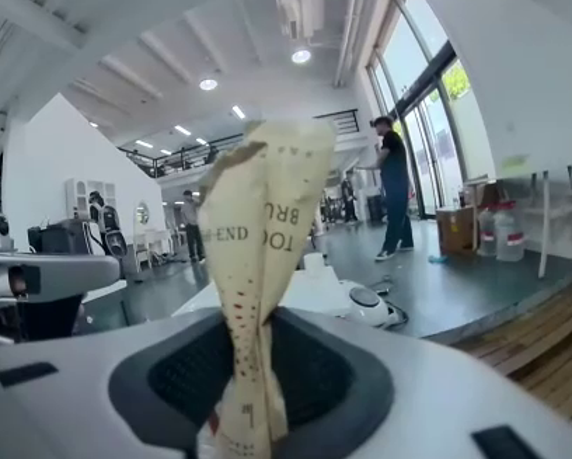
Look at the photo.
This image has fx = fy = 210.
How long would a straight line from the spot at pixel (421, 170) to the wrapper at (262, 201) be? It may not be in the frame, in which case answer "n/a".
17.4 ft
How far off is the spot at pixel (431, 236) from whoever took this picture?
10.1 ft
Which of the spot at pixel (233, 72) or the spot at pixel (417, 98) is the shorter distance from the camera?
the spot at pixel (417, 98)
